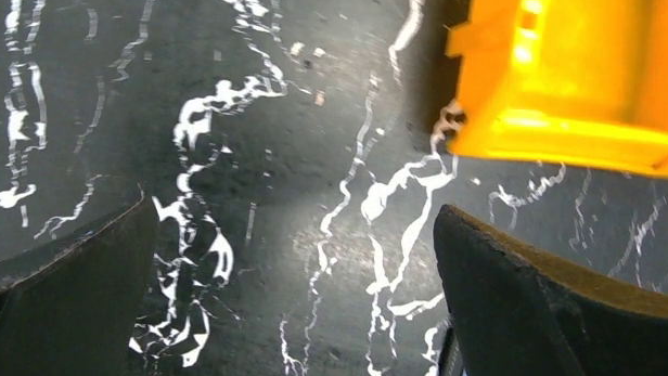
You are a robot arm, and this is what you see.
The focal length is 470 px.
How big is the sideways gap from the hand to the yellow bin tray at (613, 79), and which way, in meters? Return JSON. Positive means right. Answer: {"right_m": 0.173}
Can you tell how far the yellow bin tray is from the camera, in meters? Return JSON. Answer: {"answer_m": 0.252}
